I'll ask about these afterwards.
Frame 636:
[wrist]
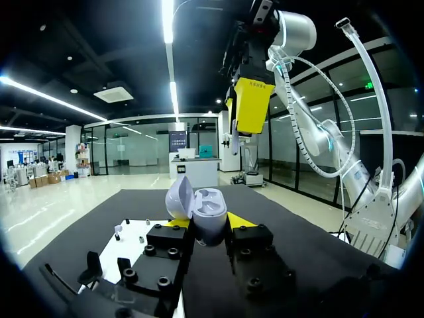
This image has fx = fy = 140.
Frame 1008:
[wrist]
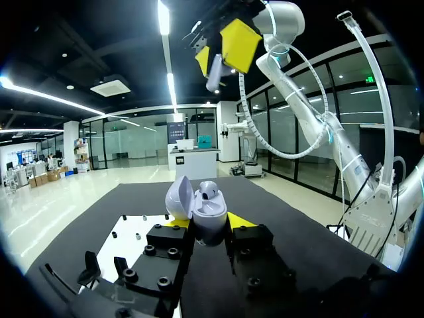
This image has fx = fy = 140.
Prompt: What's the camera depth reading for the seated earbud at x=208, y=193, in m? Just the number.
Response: 0.11

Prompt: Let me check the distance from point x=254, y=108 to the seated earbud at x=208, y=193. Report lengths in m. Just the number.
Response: 4.59

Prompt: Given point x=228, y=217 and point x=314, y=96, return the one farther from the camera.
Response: point x=314, y=96

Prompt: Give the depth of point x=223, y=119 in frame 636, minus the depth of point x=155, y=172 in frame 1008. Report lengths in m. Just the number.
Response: 1.15

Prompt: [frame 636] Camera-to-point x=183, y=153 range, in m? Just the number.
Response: 2.78

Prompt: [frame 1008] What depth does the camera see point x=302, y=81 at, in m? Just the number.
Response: 2.07

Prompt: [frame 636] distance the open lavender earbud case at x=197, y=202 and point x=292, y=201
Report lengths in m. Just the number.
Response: 2.40

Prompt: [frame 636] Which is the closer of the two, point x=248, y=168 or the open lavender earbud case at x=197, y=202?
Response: open lavender earbud case at x=197, y=202

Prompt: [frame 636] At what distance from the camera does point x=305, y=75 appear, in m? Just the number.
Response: 1.79

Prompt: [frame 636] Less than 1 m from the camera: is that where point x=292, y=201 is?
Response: no

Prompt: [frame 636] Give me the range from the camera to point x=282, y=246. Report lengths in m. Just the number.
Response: 0.22

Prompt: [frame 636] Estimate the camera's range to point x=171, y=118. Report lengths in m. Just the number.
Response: 5.12

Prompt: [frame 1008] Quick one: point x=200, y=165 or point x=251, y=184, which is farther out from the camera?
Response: point x=200, y=165

